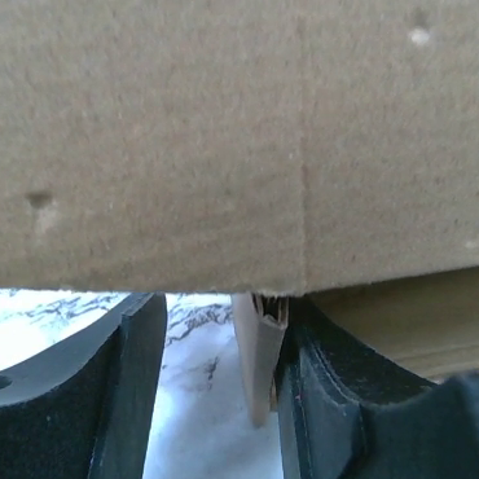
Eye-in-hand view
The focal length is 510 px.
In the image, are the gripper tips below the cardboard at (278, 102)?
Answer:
Yes.
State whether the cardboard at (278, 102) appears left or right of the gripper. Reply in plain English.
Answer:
The lateral correction needed for the cardboard at (278, 102) is to the right.
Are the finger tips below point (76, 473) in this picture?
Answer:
No.
